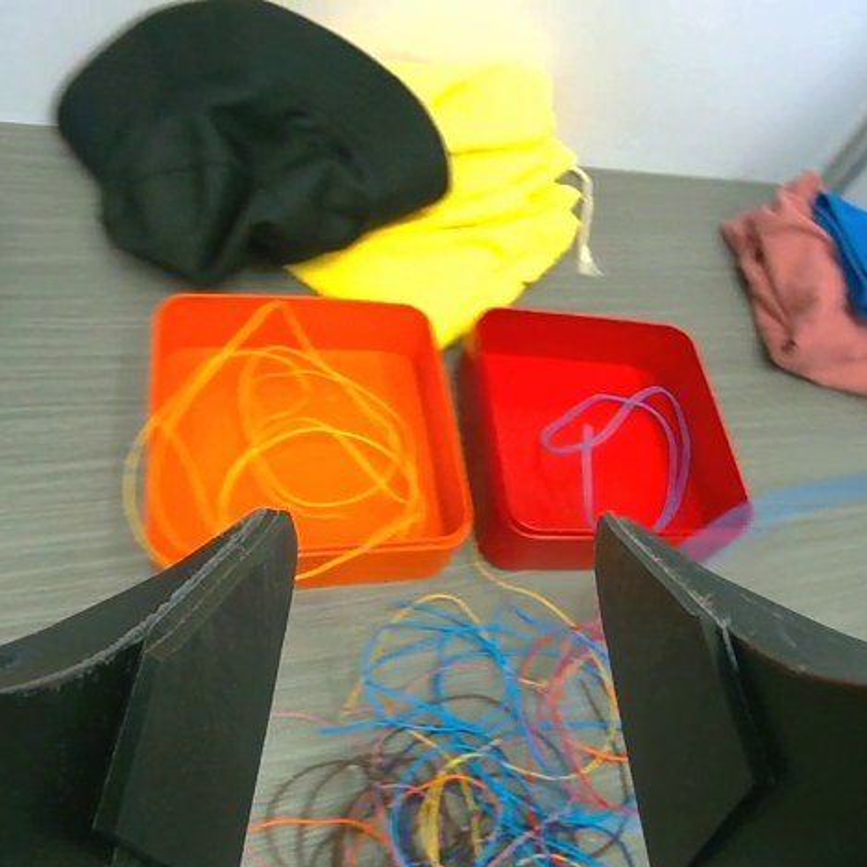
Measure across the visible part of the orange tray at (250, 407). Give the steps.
True span ~ 18.8 cm
Edge pixels: (148, 436), (460, 446)
Span in the image = sqrt((460 - 148)**2 + (446 - 436)**2) = 312 px
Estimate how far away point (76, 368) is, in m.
0.478
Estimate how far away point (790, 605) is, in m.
0.535
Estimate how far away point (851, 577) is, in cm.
56.4
